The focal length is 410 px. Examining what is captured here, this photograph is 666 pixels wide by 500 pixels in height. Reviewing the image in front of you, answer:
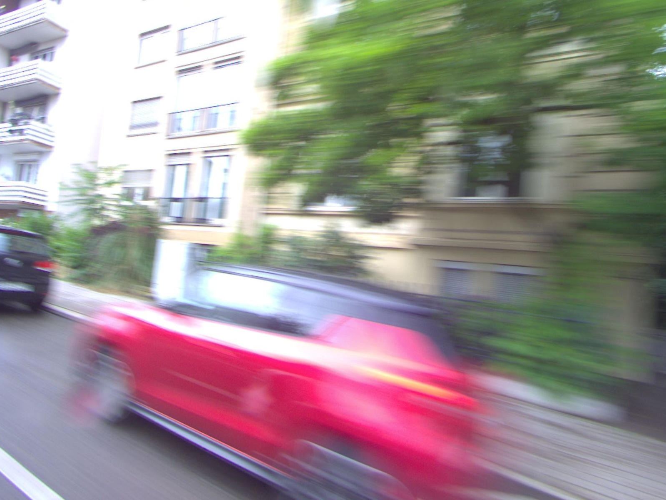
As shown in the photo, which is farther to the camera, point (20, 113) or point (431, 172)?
point (20, 113)

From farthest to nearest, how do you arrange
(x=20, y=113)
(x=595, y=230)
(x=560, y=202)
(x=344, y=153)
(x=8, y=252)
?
(x=20, y=113) → (x=560, y=202) → (x=8, y=252) → (x=595, y=230) → (x=344, y=153)

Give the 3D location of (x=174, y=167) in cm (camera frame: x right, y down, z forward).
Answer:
(-557, -279, 1464)

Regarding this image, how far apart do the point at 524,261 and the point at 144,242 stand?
31.2 ft

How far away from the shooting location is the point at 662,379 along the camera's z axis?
834cm

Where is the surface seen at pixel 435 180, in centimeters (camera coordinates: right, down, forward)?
(230, -150, 921)

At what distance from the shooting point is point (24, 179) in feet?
69.3

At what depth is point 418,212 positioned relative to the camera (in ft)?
30.8

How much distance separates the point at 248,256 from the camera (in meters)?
10.1

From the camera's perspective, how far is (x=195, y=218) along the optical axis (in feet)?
43.5

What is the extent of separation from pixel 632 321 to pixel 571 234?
341 cm

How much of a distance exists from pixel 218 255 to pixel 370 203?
4.63m

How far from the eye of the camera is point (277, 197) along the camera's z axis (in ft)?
19.9

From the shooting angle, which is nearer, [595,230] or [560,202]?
[595,230]

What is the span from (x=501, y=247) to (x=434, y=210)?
65.9 inches

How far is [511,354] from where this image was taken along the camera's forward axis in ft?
19.6

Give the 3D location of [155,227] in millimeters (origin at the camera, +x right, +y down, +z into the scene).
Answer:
(-4852, -577, 11300)

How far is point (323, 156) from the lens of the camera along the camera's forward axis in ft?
16.9

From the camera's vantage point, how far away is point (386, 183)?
8.59 m

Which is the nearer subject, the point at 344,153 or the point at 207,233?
the point at 344,153

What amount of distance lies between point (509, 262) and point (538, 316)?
2.63 metres

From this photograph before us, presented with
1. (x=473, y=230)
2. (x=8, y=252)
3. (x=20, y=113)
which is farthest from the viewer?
(x=20, y=113)

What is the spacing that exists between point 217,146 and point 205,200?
1.70 m
